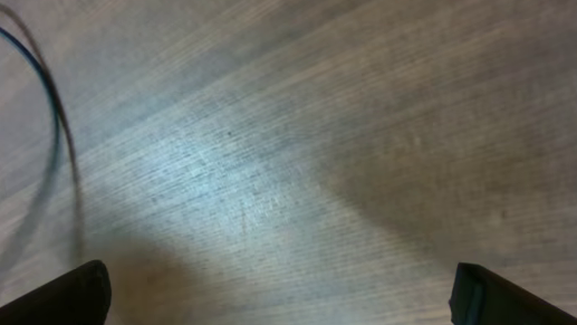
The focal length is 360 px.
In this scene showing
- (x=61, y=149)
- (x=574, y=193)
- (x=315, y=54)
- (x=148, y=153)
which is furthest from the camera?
(x=61, y=149)

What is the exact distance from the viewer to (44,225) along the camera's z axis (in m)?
0.221

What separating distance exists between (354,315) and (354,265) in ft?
0.068

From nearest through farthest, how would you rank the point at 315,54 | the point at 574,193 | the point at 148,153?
1. the point at 574,193
2. the point at 315,54
3. the point at 148,153

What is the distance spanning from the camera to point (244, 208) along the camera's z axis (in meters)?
0.159

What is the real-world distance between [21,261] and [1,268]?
2.5cm

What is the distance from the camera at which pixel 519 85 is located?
0.112m

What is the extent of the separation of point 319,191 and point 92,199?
133 millimetres

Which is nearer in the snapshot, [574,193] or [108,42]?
[574,193]

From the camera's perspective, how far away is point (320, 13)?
0.134m

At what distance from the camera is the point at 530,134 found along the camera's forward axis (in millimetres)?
113

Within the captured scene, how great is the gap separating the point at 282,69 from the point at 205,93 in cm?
3.9

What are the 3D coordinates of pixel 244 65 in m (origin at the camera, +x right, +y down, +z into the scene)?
(-0.018, -0.041, 0.150)

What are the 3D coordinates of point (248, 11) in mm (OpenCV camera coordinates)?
(-17, -62, 146)

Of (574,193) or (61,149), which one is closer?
(574,193)

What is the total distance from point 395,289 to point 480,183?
0.163ft

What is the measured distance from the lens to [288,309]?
15.7 cm

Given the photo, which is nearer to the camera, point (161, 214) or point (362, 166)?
point (362, 166)

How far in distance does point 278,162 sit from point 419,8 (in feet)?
0.253

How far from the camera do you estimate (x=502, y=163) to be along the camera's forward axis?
0.384ft

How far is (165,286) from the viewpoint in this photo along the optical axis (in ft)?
0.606

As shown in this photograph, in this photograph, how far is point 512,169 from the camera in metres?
0.116

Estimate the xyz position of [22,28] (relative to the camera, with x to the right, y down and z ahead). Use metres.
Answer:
(-0.155, -0.078, 0.205)
